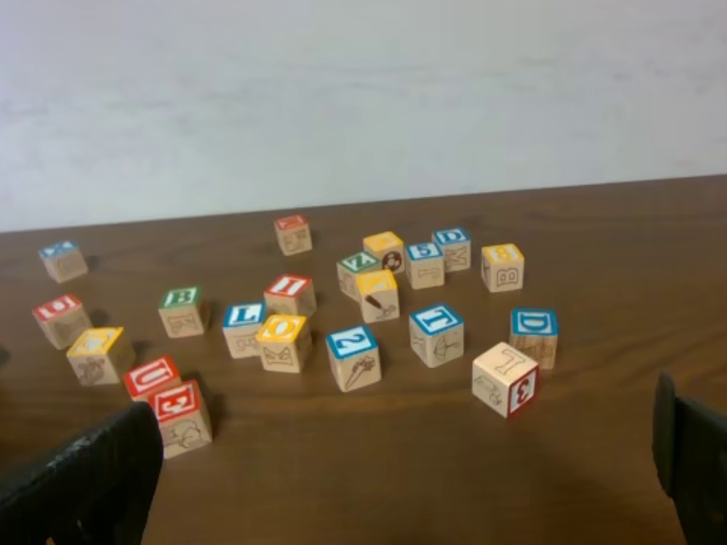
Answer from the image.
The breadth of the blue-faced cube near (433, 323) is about 3.7 centimeters.
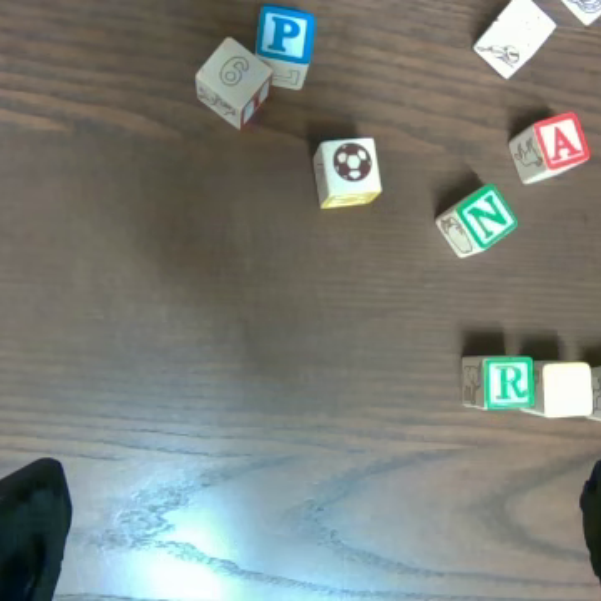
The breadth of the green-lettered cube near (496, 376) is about 3.9 centimeters.
